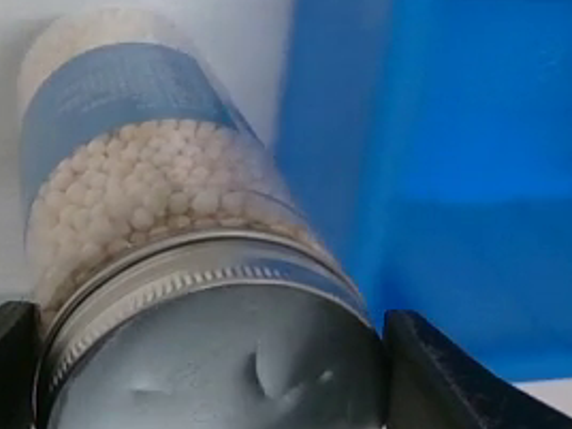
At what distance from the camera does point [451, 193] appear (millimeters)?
375

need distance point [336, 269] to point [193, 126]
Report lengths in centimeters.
4.8

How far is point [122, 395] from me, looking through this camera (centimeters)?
12.3

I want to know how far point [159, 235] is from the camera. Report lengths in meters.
0.133

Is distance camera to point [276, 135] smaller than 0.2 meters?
no

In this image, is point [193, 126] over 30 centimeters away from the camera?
no

